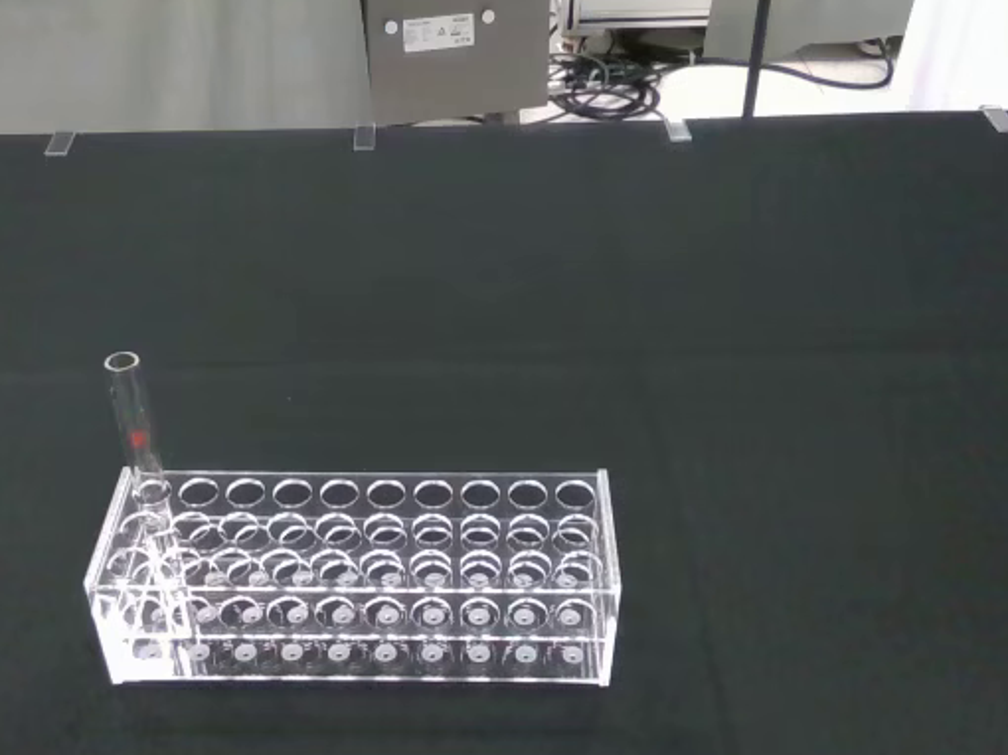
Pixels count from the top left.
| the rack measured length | 25.4 cm |
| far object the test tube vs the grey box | the grey box |
